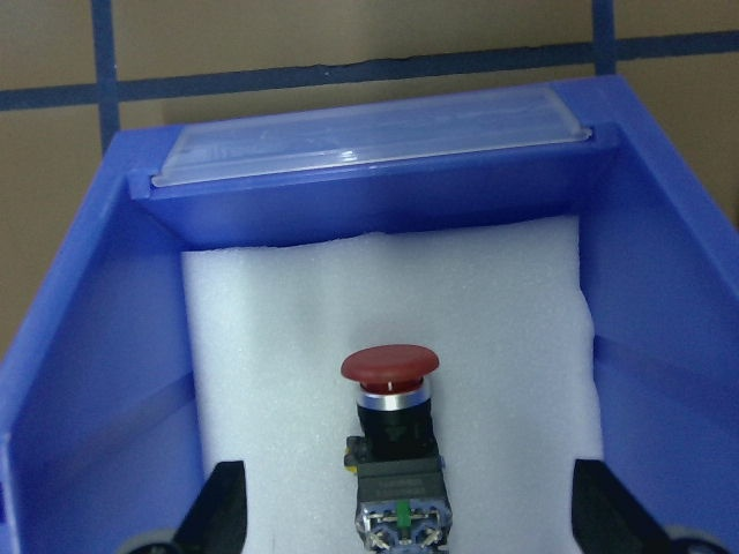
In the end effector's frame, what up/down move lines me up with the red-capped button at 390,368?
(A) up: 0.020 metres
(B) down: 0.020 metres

(A) up: 0.020 metres

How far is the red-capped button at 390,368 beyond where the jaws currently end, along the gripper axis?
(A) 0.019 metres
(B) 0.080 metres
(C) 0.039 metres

(C) 0.039 metres

